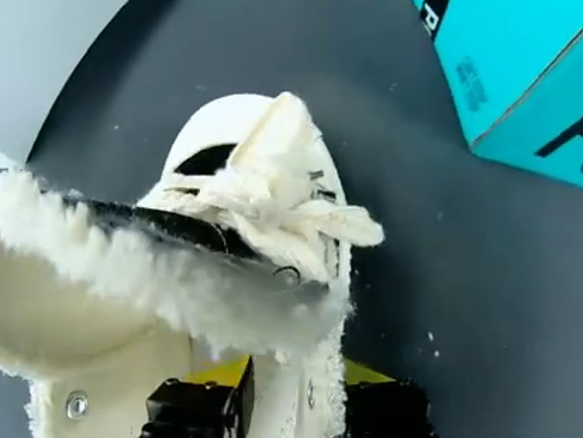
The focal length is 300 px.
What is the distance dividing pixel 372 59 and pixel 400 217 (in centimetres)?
13.6

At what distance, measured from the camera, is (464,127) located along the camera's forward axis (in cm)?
19.1

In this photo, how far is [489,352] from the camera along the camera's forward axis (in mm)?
147

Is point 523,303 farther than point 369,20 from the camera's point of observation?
No

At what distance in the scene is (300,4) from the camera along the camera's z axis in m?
0.238

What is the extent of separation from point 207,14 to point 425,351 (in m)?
0.331

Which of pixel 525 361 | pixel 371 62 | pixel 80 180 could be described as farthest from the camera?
pixel 371 62

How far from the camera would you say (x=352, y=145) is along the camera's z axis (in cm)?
18.7

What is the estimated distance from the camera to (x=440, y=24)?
203mm

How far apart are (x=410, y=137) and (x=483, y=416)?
0.198 m

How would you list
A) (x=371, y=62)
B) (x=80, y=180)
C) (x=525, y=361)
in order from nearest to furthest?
(x=525, y=361) → (x=80, y=180) → (x=371, y=62)

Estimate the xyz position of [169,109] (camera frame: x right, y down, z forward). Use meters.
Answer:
(-0.089, -0.083, 0.196)

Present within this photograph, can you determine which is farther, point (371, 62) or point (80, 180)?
point (371, 62)

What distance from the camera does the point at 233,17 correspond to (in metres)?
0.231

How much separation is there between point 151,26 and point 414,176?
28.4cm

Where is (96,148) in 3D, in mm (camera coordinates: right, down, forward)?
(-147, -57, 188)

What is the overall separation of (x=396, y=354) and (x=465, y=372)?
5.2 cm

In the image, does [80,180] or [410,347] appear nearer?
[410,347]

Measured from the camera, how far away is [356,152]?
18.5 cm

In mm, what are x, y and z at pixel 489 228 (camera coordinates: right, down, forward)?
(135, 3, 172)

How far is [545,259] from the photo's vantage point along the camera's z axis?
6.52 inches

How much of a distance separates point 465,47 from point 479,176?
103 millimetres

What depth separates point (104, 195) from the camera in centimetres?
17.6
